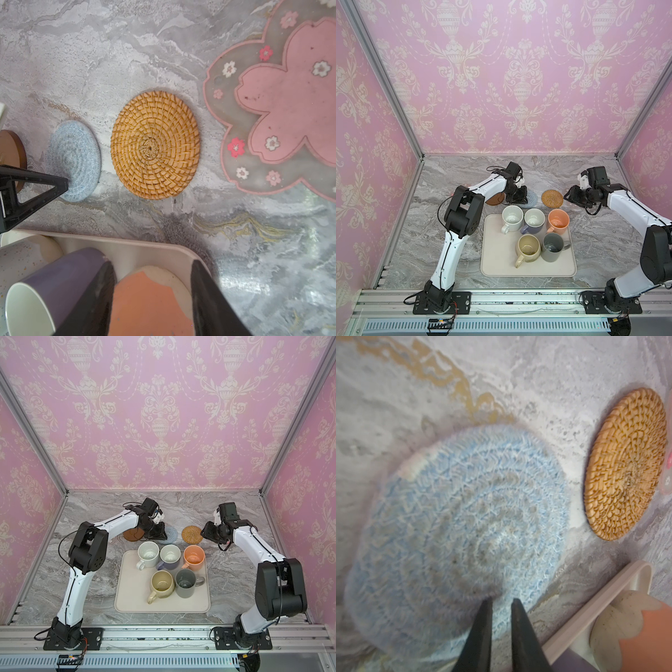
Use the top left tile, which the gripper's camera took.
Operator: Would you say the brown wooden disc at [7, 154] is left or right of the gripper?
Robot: Looks like left.
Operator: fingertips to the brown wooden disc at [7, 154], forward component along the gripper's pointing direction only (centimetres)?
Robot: Estimated 24.4 cm.
